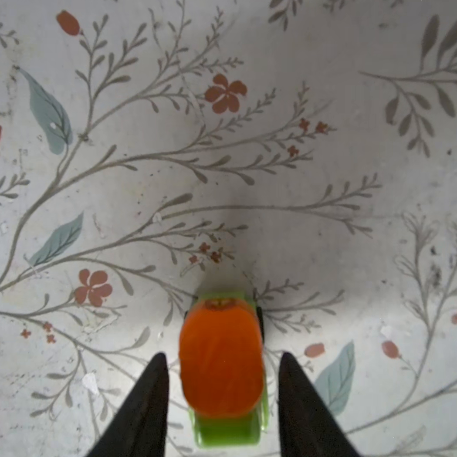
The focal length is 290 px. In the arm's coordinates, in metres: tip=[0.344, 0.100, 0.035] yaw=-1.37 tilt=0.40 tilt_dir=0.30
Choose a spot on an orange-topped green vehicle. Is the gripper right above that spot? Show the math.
Orange-topped green vehicle: at (222, 363)
Where the gripper would land: (220, 368)
Error right in the picture ≈ 0.002 m
Error up in the picture ≈ 0.008 m
Picture right, in the arm's axes = (cos(yaw), sin(yaw)) = (cos(-1.37), sin(-1.37)) = (0.199, -0.980)
Picture up, in the arm's axes = (-sin(yaw), cos(yaw)) = (0.980, 0.199)
Move = error right × picture right + error up × picture up = 0.002 × (0.199, -0.980) + 0.008 × (0.980, 0.199) = (0.008, 0.000) m
Goal = tip + move = (0.344, 0.100) + (0.008, 0.000) = (0.352, 0.100) m
Distance to move = √(0.008² + 0.000²) = 0.008 m
Lined up (within 0.02 m)? 0.008 < 0.02, so yes
